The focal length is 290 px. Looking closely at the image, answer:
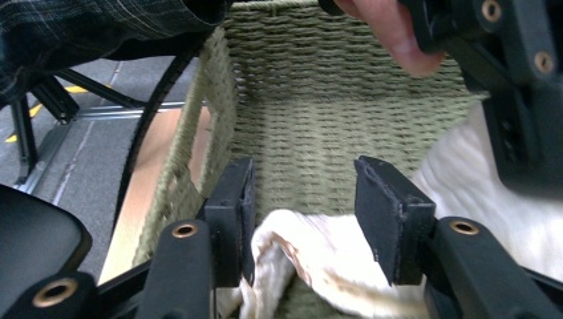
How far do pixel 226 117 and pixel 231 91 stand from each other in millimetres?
44

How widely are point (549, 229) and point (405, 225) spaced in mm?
69

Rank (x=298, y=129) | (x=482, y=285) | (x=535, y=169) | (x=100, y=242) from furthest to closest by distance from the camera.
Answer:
(x=100, y=242) → (x=298, y=129) → (x=535, y=169) → (x=482, y=285)

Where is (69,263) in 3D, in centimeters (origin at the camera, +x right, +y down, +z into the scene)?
(-16.7, 8.2, 22.7)

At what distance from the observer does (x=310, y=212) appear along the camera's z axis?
266mm

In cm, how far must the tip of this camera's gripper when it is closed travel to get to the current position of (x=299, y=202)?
16.2

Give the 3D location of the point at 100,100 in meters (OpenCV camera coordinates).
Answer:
(-0.855, -0.285, 1.360)

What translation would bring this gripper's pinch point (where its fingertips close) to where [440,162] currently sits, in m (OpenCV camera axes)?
(0.066, -0.007, 0.022)

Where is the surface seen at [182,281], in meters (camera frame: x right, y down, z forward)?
(-0.018, 0.022, 0.053)

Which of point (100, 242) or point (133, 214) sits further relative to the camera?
point (100, 242)

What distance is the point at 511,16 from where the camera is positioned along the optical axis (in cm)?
8.0

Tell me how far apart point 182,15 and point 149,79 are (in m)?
1.436

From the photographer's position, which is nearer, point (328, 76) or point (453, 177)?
point (453, 177)

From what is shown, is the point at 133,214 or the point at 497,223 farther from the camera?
the point at 133,214

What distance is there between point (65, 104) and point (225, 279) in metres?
1.547

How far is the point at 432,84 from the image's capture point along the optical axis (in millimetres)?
328

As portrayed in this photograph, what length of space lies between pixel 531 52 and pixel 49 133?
5.215ft

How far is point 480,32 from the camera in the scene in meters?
0.080

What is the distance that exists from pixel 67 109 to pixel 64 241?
133.2 centimetres

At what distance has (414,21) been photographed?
96 millimetres

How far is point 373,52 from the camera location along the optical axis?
0.978ft

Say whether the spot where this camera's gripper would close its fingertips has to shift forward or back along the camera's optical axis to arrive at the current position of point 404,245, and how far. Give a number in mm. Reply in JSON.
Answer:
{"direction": "back", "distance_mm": 40}

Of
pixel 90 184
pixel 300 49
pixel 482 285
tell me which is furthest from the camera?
pixel 90 184

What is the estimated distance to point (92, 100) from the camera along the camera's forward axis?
53.59 inches

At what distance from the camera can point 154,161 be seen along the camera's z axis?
300 mm

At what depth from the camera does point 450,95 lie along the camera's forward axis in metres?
0.338

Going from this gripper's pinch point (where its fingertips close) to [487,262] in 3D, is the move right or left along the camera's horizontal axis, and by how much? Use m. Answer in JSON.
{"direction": "right", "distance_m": 0.031}
